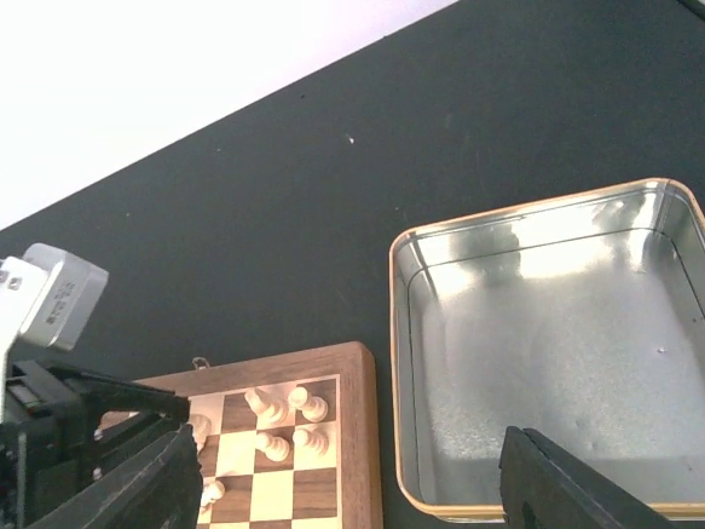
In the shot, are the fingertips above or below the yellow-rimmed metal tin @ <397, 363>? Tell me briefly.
The fingertips appear below the yellow-rimmed metal tin @ <397, 363> in the shot.
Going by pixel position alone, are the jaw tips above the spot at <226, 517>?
Yes.
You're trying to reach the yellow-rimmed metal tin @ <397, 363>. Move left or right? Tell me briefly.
The yellow-rimmed metal tin @ <397, 363> lies to the gripper's right.
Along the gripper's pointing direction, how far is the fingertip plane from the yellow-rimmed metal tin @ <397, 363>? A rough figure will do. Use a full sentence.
Along where the gripper points, the separation between its tips and the yellow-rimmed metal tin @ <397, 363> is 0.17 m.
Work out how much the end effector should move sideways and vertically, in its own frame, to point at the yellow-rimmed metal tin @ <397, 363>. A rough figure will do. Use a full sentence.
It's 0.03 m right and 0.10 m down in the gripper's frame.
